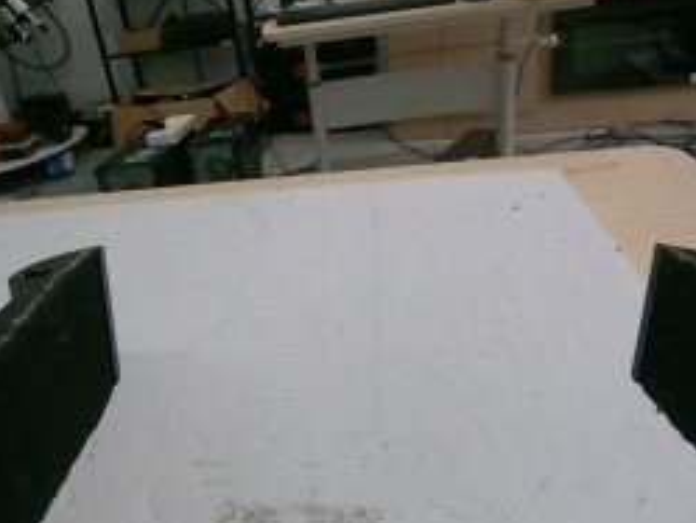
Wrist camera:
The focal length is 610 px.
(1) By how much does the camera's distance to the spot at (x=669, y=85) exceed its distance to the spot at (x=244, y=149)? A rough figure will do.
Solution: approximately 0.7 meters
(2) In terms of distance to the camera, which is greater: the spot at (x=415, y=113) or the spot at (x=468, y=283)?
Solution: the spot at (x=415, y=113)
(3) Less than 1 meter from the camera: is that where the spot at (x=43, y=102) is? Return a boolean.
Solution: false
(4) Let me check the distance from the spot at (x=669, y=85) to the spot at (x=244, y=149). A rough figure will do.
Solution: approximately 1.9 meters
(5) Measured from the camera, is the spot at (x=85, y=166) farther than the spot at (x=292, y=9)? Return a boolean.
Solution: true
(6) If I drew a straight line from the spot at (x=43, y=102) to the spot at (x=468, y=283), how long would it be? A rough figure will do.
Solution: approximately 3.4 meters
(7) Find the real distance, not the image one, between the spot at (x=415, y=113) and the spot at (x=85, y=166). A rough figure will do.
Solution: approximately 1.9 meters
